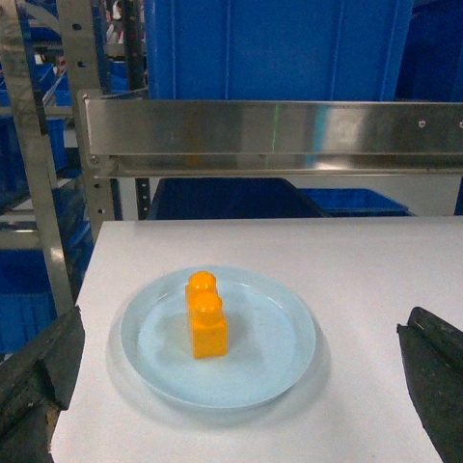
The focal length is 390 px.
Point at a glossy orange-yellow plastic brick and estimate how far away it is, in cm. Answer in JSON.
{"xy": [205, 315], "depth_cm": 33.3}
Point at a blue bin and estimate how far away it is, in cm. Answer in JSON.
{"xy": [0, 315], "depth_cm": 97.7}
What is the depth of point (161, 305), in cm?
40.7
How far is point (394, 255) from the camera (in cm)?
50.6
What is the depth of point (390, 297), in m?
0.43
